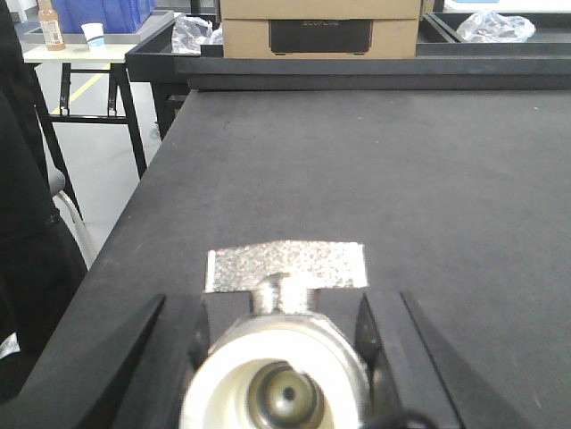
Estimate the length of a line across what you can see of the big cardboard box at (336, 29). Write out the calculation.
Physical size ≈ 43.5 cm
Opposite edges: (224, 29), (417, 29)
Size in the image = 417 - 224 = 193 px
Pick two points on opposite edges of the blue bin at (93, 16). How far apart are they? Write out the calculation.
Physical size ≈ 34.3 cm
Opposite edges: (60, 16), (147, 16)
Size in the image = 147 - 60 = 87 px
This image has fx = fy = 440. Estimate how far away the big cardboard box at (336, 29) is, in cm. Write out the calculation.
Distance = focal length · physical size / size in the image = 440 · 43.5 / 193 = 99.2 cm
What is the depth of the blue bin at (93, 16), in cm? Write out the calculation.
Distance = focal length · physical size / size in the image = 440 · 34.3 / 87 = 173.5 cm
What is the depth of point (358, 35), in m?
1.01
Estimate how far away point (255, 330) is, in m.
0.10
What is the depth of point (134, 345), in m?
0.09
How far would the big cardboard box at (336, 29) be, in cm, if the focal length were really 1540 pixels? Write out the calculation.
Distance = focal length · physical size / size in the image = 1540 · 43.5 / 193 = 347.1 cm
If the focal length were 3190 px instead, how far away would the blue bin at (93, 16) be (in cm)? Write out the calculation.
Distance = focal length · physical size / size in the image = 3190 · 34.3 / 87 = 1257.7 cm
